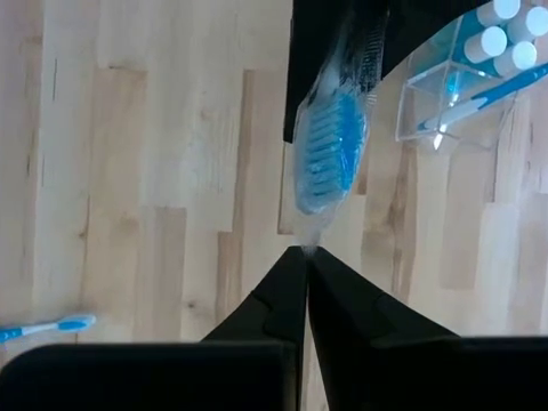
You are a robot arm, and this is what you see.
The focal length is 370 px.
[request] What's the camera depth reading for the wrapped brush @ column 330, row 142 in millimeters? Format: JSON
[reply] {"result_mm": 88}
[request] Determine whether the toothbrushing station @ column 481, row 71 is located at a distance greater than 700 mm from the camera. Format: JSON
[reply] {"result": false}
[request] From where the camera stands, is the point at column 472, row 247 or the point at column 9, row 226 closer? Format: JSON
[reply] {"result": "point at column 9, row 226"}
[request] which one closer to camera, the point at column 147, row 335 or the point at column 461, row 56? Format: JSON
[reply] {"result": "point at column 461, row 56"}
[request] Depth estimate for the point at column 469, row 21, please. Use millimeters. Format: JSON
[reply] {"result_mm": 292}
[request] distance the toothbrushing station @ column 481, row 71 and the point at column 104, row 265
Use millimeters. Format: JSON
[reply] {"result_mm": 370}
